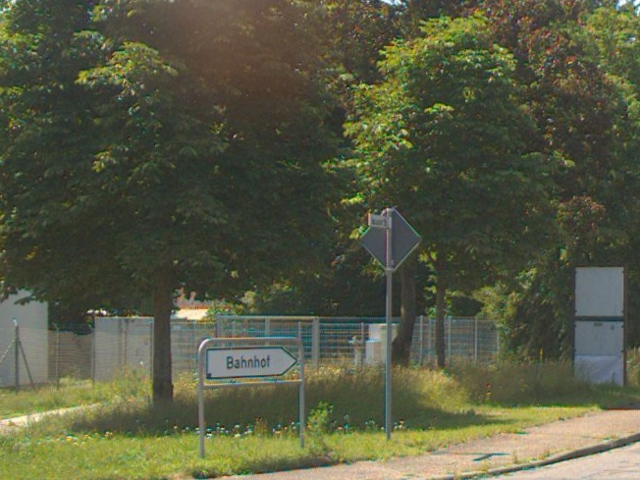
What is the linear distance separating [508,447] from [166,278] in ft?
26.4

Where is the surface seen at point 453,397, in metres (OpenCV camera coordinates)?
(2.35, 2.63, 27.71)

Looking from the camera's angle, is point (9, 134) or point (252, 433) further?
point (9, 134)

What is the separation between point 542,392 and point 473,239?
123 inches

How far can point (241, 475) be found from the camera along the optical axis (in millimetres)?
16876

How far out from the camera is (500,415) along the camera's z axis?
24.6 m

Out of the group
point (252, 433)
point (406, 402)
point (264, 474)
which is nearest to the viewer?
point (264, 474)

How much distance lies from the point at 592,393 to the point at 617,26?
48.7m

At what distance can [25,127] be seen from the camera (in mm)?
27973

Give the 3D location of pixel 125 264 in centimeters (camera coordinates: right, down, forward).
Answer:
(-287, 36, 2411)

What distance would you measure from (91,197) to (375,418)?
522cm

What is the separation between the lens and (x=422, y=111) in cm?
2926

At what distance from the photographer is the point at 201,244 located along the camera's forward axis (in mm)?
25090

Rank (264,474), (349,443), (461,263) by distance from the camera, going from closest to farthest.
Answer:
1. (264,474)
2. (349,443)
3. (461,263)

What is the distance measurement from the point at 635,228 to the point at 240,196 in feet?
81.4

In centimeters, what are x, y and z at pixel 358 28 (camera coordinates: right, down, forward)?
(84, -427, 3409)

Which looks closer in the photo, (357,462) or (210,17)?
(357,462)

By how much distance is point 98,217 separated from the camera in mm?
27144

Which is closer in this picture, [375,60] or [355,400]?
[355,400]

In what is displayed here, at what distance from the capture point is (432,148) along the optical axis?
97.8ft

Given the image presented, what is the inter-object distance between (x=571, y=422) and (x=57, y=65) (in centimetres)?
935

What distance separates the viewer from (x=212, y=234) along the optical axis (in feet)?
79.7

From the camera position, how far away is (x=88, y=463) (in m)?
17.0
